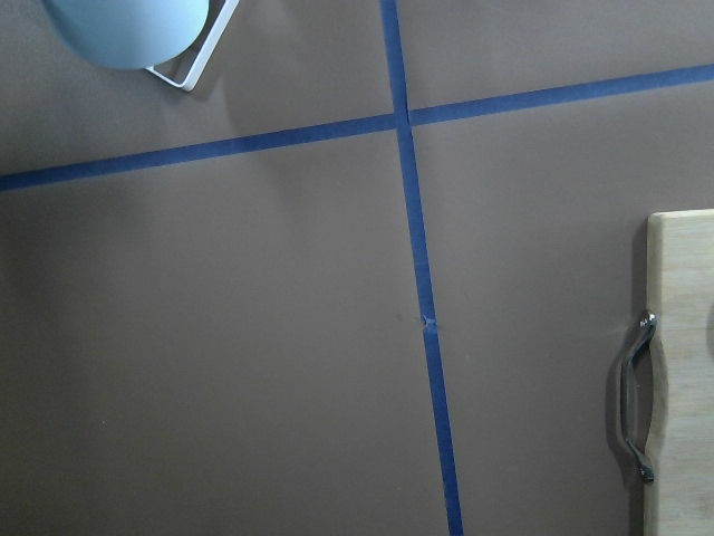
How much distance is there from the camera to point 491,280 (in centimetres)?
34.1

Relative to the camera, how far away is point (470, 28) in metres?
0.319

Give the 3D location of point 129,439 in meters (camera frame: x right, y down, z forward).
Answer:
(-0.161, 0.119, 0.367)

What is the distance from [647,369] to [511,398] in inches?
3.55

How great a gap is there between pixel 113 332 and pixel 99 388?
42 millimetres

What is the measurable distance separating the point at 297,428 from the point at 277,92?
0.738 feet

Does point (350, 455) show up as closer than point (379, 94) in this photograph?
No

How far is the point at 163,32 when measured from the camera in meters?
0.230

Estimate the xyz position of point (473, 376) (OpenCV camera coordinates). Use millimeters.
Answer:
(78, 71, 350)

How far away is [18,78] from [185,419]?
251 millimetres

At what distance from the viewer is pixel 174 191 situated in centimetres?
34.1

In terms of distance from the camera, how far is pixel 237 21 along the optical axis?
1.065 ft

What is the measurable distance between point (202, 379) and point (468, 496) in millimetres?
202

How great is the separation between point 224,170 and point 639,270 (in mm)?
277

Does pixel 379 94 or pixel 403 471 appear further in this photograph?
pixel 403 471

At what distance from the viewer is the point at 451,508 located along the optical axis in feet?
1.195

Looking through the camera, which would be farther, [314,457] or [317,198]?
[314,457]

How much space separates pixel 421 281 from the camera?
0.343 metres

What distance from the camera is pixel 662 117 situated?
1.055 ft

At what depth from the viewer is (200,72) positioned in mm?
329

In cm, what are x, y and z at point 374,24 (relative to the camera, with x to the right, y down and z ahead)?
(1.0, -15.3, 32.1)
